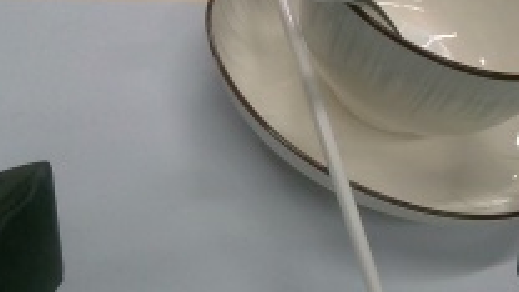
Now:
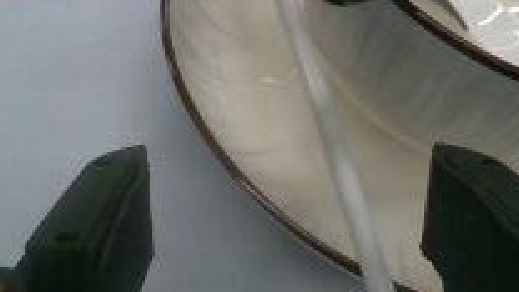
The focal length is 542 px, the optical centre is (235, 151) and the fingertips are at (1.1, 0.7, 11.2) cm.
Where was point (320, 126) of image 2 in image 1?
[306, 90]
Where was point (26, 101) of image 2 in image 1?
[103, 79]
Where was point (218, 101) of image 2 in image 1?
[242, 83]
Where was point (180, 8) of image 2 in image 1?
[218, 22]
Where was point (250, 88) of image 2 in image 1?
[262, 79]
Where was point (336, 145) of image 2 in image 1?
[316, 99]
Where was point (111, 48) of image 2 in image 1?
[163, 50]
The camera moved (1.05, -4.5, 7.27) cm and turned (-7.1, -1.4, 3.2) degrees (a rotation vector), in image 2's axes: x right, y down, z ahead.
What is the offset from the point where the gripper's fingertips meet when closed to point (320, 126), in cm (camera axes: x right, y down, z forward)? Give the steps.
Match in image 1: (306, 90)
Lens distortion: small
With the camera's turn undone = (306, 90) rotated by (7.1, 1.4, -3.2) degrees = (316, 16)
Parallax in y = 16 − 126 = -110 px
Pixels from centre = 16 − 151 = -135 px
Depth = (focal length × move down − pixels from centre × move ahead) / parallax = (542 × (-4.5) − (-135) × 7.27) / (-110) = (-2439 − (-981.45)) / (-110) = -1457.55 / (-110) = 13.3 cm
Right of the camera = (x − centre x) × depth / focal length = (320 − 235) × 13.3 / 542 = 2.1 cm
Down from the camera = (y − centre y) × depth / focal length = (126 − 151) × 13.3 / 542 = -0.6 cm
Offset = (right, down, depth) − fingertips = (2.1, -0.6, 13.3) − (1.1, 0.7, 11.2) = (1.0, -1.3, 2.1) cm
Between the fingers? no
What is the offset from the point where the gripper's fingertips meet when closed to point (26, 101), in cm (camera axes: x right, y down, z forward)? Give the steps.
Match in image 1: (103, 79)
Lens distortion: small
With the camera's turn undone = (103, 79) rotated by (7.1, 1.4, -3.2) degrees = (108, 17)
Parallax in y = 17 − 101 = -84 px
Pixels from centre = 17 − 151 = -134 px
Depth = (focal length × move down − pixels from centre × move ahead) / parallax = (542 × (-4.5) − (-134) × 7.27) / (-84) = (-2439 − (-974.18)) / (-84) = -1464.82 / (-84) = 17.4 cm
Right of the camera = (x − centre x) × depth / focal length = (26 − 235) × 17.4 / 542 = -6.7 cm
Down from the camera = (y − centre y) × depth / focal length = (101 − 151) × 17.4 / 542 = -1.6 cm
Offset = (right, down, depth) − fingertips = (-6.7, -1.6, 17.4) − (1.1, 0.7, 11.2) = (-7.8, -2.3, 6.2) cm
Between the fingers? no
